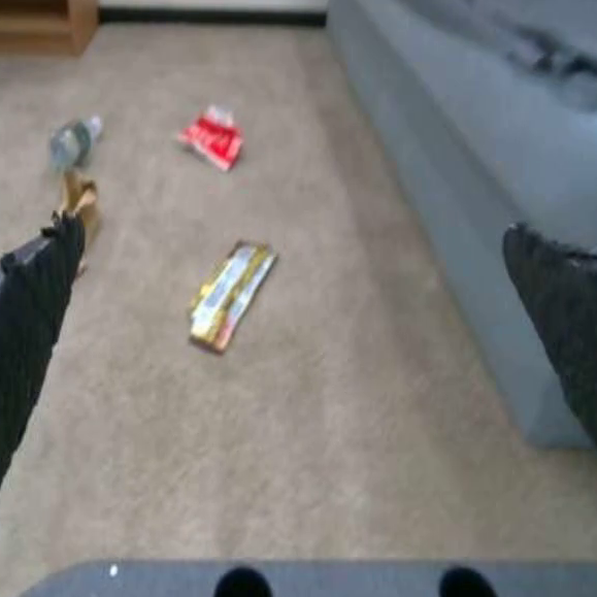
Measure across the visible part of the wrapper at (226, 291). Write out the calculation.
True size ≈ 7.2 cm
Opposite edges: (207, 280), (250, 305)
Apparent size = √((250 - 207)² + (305 - 280)²) = 50 px
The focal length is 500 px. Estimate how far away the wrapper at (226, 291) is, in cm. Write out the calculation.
Distance from the camera = focal length · true size / apparent size = 500 · 7.2 / 50 = 72.0 cm
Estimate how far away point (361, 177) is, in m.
1.01
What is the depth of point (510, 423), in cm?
59.1
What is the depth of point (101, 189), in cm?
95.0
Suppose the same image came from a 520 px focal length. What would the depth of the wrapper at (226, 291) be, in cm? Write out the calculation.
Distance from the camera = focal length · true size / apparent size = 520 · 7.2 / 50 = 74.9 cm
